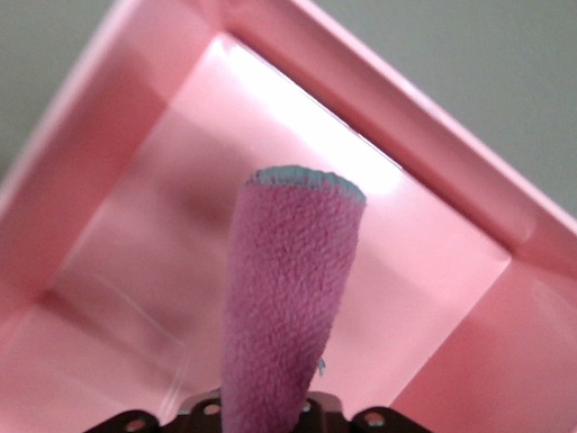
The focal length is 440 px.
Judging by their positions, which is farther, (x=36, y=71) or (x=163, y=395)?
(x=163, y=395)

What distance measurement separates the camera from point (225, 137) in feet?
0.792

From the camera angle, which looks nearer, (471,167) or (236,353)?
(236,353)

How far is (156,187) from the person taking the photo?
0.245m

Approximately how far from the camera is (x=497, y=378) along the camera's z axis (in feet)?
0.752

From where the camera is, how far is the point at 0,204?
0.506ft

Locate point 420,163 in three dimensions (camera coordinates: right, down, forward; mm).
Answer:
(73, -29, 239)

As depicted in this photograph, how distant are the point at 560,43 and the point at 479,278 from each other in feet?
0.476

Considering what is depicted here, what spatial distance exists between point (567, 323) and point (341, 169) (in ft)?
0.459

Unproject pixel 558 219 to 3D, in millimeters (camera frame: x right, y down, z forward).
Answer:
(118, 1, 187)

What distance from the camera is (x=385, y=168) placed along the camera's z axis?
0.252 metres

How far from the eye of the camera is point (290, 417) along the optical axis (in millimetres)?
110

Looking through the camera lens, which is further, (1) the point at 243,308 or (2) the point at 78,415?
(2) the point at 78,415

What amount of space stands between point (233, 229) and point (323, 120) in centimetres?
13.8

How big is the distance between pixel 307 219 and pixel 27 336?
22.9 centimetres

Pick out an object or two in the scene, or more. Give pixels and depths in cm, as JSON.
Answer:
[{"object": "bin", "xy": [447, 171], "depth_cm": 22.6}, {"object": "crimson-pink cloth", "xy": [285, 300], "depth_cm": 11.1}]

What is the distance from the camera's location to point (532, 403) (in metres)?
0.205

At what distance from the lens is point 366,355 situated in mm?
275
